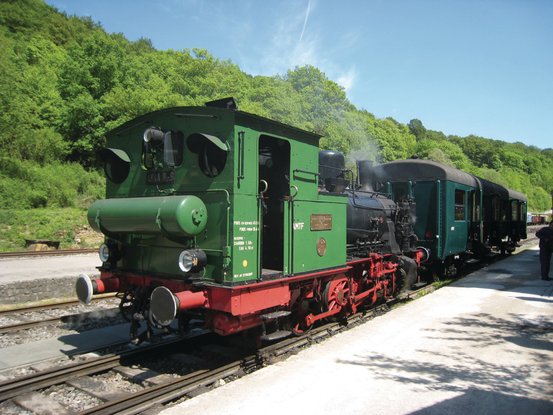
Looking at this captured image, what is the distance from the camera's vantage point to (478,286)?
9.79m

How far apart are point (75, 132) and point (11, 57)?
24.3 feet

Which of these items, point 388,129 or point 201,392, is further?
point 388,129

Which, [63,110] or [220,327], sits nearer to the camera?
[220,327]

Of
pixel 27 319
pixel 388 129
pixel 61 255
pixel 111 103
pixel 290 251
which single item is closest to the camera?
pixel 290 251

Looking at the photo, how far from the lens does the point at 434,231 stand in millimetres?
10336

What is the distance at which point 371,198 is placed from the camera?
8.47 metres

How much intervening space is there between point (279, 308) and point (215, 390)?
4.78 feet

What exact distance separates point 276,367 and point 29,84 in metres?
28.5

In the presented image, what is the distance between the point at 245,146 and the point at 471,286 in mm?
8212

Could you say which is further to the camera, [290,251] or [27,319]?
[27,319]

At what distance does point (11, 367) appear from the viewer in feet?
16.3

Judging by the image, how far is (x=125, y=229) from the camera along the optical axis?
4.66 m

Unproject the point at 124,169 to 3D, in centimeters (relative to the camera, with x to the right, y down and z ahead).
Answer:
(-234, -59, 566)

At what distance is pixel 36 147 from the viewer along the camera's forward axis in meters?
22.1

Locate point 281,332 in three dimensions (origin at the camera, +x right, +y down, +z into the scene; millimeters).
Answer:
(75, 1727, 5090)

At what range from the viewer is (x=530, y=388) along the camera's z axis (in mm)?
4137

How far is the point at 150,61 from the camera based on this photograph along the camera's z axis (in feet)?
123

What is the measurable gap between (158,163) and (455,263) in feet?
35.9

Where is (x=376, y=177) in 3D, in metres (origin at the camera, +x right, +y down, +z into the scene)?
(3.10, -0.94, 11.34)

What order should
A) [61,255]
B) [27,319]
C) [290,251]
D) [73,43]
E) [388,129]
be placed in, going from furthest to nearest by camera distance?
[388,129]
[73,43]
[61,255]
[27,319]
[290,251]

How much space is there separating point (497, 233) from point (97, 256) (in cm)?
1663

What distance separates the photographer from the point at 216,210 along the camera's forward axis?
4418mm
